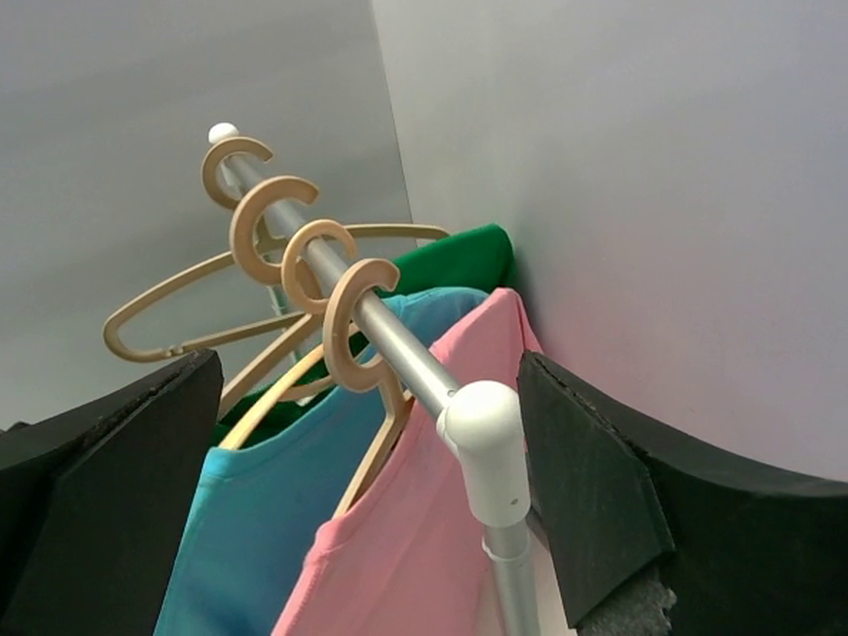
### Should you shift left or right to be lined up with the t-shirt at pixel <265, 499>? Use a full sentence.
In the photo, the t-shirt at pixel <265, 499> is found to the left of the gripper.

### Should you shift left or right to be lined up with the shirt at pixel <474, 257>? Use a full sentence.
In the photo, the shirt at pixel <474, 257> is found to the right of the gripper.

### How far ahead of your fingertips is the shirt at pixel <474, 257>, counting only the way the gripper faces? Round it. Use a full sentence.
The approach depth from the fingertips to the shirt at pixel <474, 257> is about 0.30m.

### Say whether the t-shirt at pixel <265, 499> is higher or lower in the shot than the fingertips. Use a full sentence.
The t-shirt at pixel <265, 499> is lower in the shot.

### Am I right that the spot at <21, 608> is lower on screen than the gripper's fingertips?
Yes.

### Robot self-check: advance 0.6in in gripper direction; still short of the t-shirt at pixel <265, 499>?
Yes.

